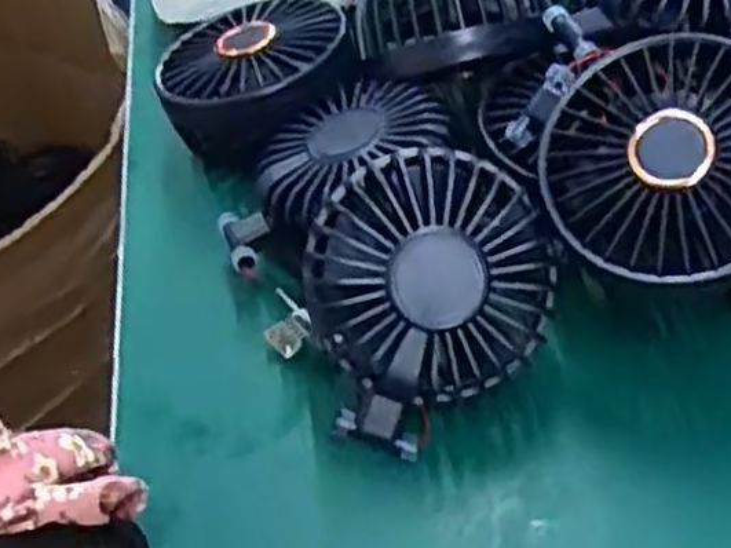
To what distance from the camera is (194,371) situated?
1.267 ft

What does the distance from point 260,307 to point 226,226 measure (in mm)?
38

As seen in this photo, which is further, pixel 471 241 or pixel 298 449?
pixel 298 449

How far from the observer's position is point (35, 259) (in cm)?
58.0

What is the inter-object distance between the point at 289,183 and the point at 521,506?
152 mm

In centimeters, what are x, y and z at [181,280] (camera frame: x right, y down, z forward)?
(-7.7, 0.3, 42.0)

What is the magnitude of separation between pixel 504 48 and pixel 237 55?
0.12 m

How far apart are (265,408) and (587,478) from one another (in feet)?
0.39

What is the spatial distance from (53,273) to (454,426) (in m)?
0.32

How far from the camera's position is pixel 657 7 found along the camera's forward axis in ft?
1.25

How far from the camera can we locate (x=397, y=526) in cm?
33.2

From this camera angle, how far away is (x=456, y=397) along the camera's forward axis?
34.7 cm

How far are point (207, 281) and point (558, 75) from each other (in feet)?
0.54

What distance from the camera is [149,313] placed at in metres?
0.41

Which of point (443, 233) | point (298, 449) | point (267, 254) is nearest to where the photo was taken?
point (443, 233)

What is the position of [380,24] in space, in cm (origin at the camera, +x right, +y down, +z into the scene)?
(0.7, -11.0, 44.0)

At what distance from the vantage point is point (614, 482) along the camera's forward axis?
341 mm

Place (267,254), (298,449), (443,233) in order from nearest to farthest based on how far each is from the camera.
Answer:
1. (443,233)
2. (298,449)
3. (267,254)

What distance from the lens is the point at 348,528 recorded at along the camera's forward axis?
0.33 meters

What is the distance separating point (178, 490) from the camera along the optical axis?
1.158 feet

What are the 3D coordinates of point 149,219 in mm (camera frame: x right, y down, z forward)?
(-96, -24, 451)

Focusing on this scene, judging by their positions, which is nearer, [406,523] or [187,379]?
[406,523]

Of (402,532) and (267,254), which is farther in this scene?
(267,254)
